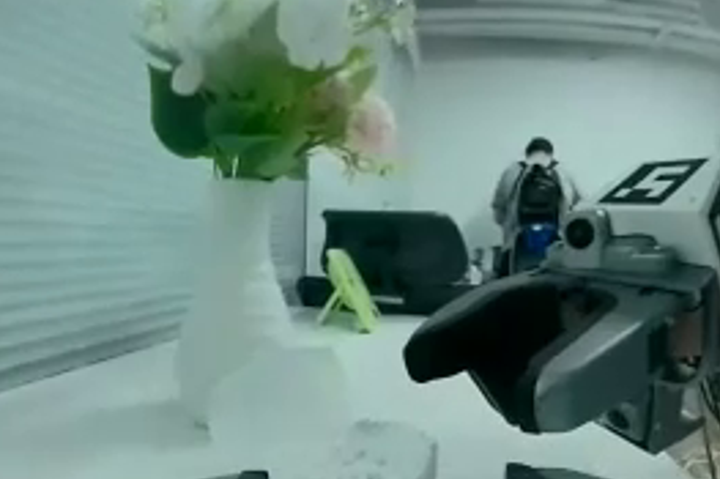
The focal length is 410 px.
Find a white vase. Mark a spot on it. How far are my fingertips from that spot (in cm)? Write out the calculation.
Where the fingertips would meet: at (410, 466), depth ~ 11.0 cm
White vase: at (239, 313), depth ~ 32.4 cm
Ahead = object depth - fingertip depth = 32.4 - 11.0 = 21.4 cm
Right of the fingertips ~ -12.3 cm
Down from the fingertips ~ -2.3 cm
Distance = sqrt(ahead**2 + right**2 + down**2) = sqrt(21.4**2 + (-12.3)**2 + (-2.3)**2) = 24.8 cm
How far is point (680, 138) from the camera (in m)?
2.828
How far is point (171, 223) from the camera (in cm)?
62.6
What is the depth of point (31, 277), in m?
0.387
